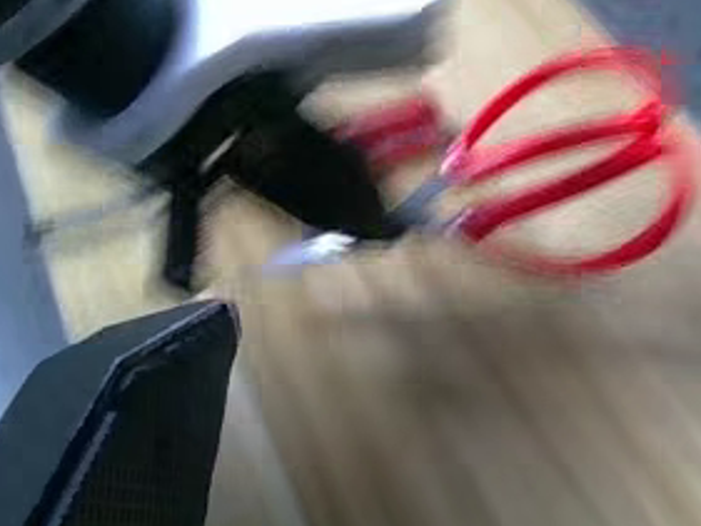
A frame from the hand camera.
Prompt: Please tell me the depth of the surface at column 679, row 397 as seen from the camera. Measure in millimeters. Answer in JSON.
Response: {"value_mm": 342}

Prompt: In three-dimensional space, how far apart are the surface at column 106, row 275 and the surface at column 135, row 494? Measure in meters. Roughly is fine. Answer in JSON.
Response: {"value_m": 0.34}

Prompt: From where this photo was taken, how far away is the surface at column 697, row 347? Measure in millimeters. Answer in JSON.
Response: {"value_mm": 356}

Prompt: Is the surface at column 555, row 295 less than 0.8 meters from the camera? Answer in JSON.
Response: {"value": true}

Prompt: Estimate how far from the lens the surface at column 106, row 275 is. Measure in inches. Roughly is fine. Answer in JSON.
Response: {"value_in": 16}

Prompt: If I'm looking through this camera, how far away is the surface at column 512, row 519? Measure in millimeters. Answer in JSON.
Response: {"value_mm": 317}

